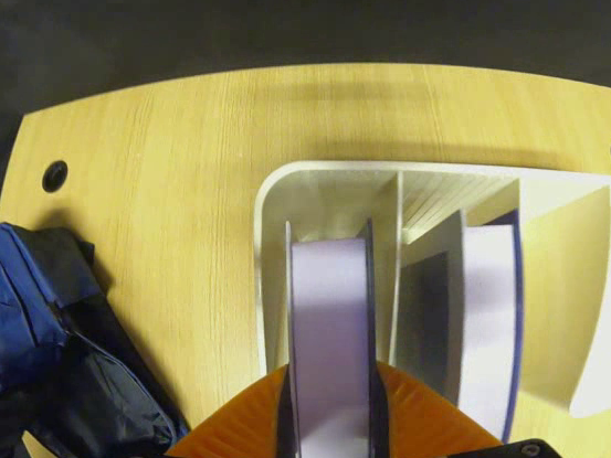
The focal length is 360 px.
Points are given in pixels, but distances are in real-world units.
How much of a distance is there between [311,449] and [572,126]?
20.64 inches

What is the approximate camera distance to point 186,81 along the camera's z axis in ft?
1.44

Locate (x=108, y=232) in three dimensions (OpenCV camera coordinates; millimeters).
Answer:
(-260, 6, 418)

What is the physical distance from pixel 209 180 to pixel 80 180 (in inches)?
8.33

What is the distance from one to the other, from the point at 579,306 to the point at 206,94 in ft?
1.64

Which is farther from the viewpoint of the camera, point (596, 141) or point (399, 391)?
point (596, 141)

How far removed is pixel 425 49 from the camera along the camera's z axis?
0.35 meters

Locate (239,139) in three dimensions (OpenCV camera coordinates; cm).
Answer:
(-8.2, -12.4, 41.9)

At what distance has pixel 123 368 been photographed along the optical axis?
0.32m

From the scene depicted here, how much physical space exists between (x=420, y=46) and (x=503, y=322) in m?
0.36

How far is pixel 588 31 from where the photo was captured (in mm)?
228

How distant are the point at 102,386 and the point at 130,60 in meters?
0.45

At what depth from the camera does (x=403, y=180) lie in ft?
0.74

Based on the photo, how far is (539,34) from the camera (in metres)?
0.27

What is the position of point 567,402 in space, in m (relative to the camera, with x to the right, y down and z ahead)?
(0.212, 0.165, 0.198)

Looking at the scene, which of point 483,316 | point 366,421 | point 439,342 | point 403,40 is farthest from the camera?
point 403,40

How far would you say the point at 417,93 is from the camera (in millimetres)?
401

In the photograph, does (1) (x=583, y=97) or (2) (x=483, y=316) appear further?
(1) (x=583, y=97)

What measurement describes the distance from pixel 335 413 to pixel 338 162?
157 millimetres

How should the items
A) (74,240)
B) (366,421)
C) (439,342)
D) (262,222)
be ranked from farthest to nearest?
(74,240)
(262,222)
(439,342)
(366,421)

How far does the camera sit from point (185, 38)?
0.32 metres

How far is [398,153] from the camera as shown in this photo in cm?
39.2

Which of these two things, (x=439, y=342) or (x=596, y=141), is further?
(x=596, y=141)
